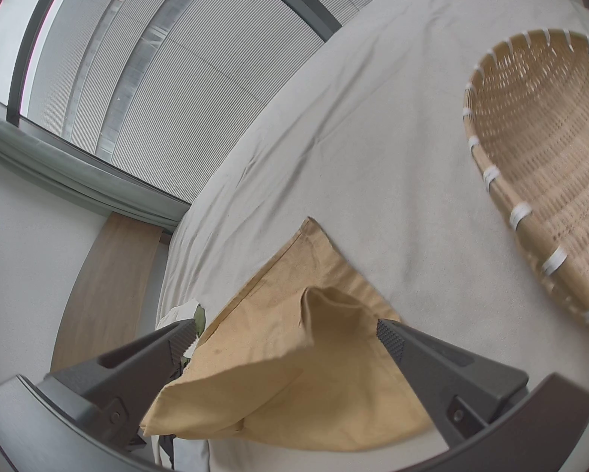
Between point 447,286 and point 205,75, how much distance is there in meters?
1.209

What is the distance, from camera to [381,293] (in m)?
0.183

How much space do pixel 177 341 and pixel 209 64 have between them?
117.8 cm

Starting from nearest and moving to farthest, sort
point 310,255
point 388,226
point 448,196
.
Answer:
1. point 448,196
2. point 388,226
3. point 310,255

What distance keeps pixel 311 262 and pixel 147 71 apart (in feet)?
4.052

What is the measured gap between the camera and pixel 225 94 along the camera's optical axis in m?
0.841

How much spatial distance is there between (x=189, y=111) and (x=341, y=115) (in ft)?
3.120

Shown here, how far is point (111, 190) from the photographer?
87.8 centimetres

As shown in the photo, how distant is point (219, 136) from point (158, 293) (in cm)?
100.5

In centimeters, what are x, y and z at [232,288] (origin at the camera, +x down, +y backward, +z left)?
(11.4, -39.9, 13.3)

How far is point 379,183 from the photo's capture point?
0.229 metres

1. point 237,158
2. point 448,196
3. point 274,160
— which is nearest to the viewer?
point 448,196

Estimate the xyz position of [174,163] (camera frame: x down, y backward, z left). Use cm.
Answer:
(-44.3, -102.4, 74.0)

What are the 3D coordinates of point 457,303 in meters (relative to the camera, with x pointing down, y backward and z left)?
(0.057, -0.129, -0.135)

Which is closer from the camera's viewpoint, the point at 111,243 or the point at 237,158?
the point at 237,158

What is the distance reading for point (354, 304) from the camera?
189 millimetres

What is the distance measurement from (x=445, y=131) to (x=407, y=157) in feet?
0.194

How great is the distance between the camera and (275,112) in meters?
0.649

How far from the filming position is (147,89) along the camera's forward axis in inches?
27.46

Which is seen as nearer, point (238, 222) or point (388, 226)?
point (388, 226)

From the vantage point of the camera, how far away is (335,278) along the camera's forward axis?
20.8 cm

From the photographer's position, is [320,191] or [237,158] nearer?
[320,191]

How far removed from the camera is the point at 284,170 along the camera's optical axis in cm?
41.5
